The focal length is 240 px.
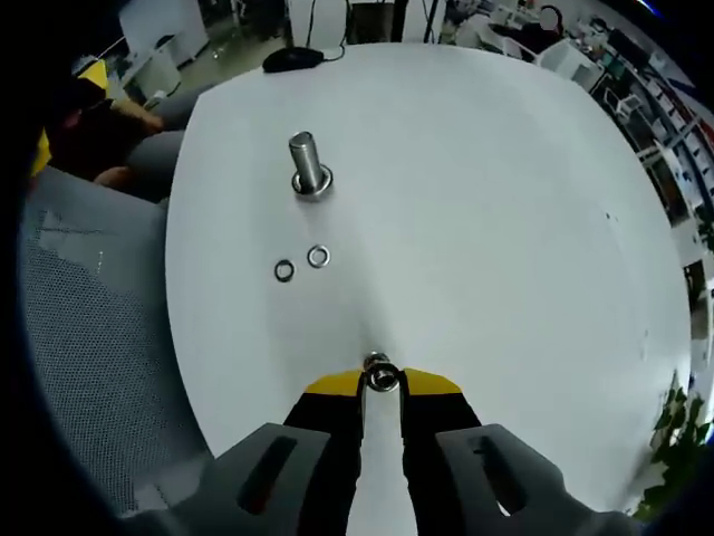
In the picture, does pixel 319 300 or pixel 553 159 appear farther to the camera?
pixel 553 159

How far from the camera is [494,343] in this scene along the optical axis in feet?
0.587

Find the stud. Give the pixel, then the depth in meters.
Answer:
(305,163), 0.161 meters

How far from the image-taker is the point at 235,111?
0.248 metres

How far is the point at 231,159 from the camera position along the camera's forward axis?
0.221 meters

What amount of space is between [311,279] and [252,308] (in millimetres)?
58

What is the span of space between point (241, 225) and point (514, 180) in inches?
11.82

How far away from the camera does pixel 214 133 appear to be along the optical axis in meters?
0.235

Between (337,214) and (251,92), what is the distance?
29.2 cm

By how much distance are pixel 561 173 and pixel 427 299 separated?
28.9cm

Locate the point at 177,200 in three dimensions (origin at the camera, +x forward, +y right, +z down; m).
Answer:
(0.204, -0.237, -0.081)

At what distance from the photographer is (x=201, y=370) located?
159 mm

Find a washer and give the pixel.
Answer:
(380, 374)

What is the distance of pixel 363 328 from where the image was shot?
17.9cm

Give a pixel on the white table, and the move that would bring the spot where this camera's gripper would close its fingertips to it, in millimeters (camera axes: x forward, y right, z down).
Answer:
(502, 223), offset (83, 119, -99)

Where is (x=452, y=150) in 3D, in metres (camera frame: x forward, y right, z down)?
(0.234, 0.089, -0.133)

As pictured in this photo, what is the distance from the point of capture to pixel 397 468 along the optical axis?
146 mm

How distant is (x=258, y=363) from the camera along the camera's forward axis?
6.54 inches

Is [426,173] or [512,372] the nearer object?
[512,372]

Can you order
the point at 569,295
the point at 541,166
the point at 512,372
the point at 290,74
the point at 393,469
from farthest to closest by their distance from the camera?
the point at 290,74, the point at 541,166, the point at 569,295, the point at 512,372, the point at 393,469
